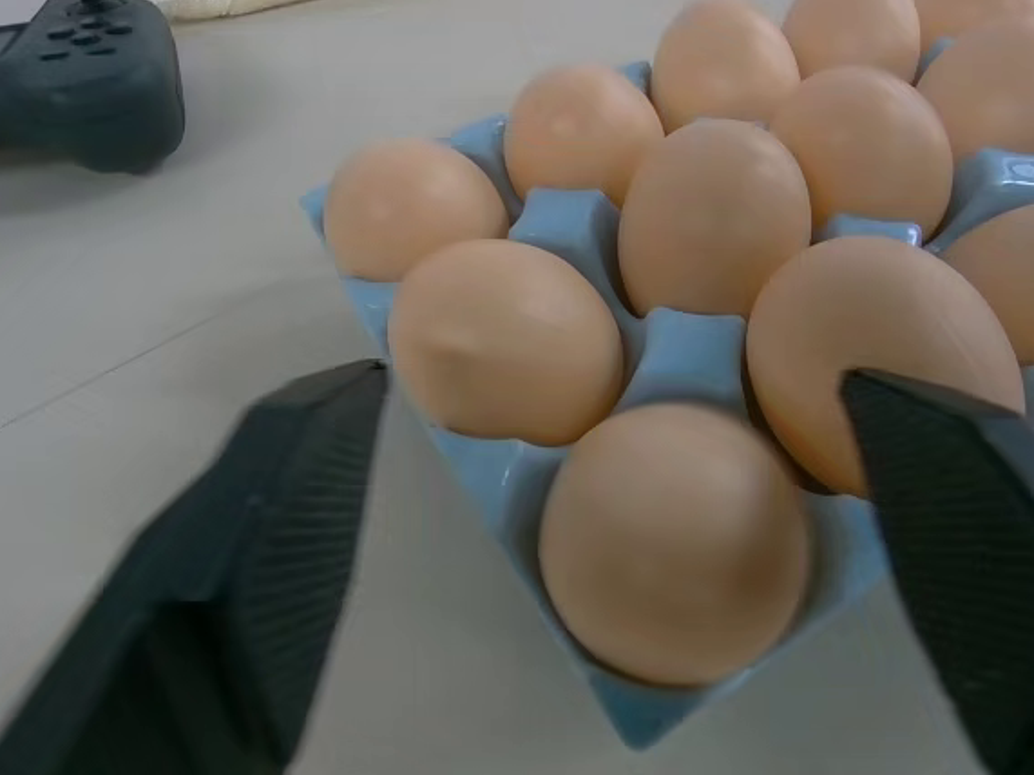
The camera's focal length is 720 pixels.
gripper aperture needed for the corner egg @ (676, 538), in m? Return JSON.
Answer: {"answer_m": 0.037}
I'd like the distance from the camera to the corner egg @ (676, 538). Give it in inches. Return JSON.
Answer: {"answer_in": 3.5}
